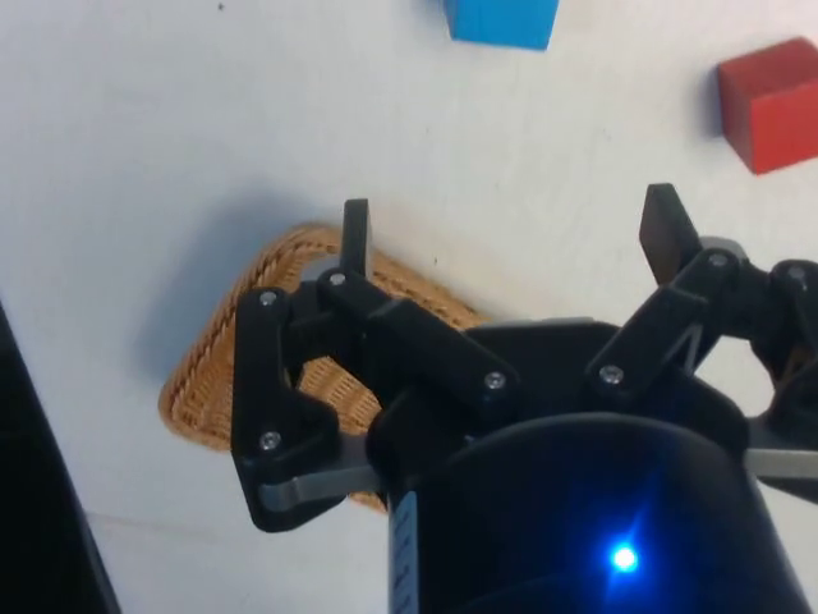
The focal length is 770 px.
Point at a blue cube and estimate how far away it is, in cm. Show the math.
Position in the image: (501, 21)
Edges: (449, 25), (552, 25)
Size in pixels = 552 - 449 = 103 px
Physical size ≈ 5.0 cm
Distance from the camera = focal length · physical size / size in pixels = 770 · 5.0 / 103 = 37.4 cm
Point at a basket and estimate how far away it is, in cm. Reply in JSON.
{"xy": [210, 384], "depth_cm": 54.5}
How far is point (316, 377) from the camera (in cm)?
57.5
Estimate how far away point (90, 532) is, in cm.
70.7
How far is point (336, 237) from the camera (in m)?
0.442
